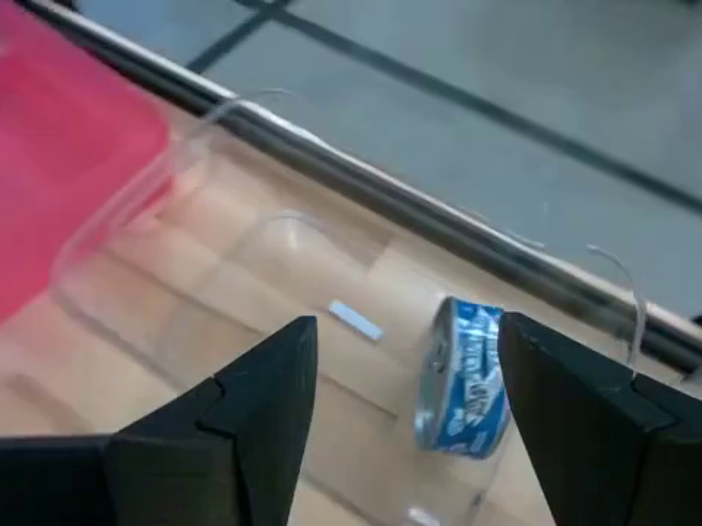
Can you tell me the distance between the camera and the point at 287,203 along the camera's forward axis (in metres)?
0.377

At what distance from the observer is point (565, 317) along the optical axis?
332mm

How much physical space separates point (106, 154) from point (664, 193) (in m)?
1.631

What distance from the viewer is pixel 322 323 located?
1.081 ft

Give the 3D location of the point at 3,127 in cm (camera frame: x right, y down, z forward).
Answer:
(-29.0, -11.3, 40.9)

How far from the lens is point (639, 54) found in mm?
1825

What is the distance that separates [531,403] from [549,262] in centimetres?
27.6

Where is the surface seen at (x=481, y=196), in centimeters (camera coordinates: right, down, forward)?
(40.2, -20.4, 144.3)

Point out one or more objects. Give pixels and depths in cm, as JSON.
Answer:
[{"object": "blue-labelled can", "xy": [464, 395], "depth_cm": 22.4}]

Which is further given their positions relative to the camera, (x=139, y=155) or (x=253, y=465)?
(x=139, y=155)

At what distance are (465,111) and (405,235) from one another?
4.620 feet

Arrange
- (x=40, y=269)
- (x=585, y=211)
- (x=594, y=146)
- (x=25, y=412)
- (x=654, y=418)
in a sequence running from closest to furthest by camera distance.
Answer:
(x=654, y=418) < (x=25, y=412) < (x=40, y=269) < (x=585, y=211) < (x=594, y=146)

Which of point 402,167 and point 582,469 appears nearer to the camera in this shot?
point 582,469

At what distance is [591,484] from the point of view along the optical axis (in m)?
0.070

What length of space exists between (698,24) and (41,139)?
2489 mm

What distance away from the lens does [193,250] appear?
0.355 metres

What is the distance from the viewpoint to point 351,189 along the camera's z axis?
0.378 meters

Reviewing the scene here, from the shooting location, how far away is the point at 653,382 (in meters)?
0.070
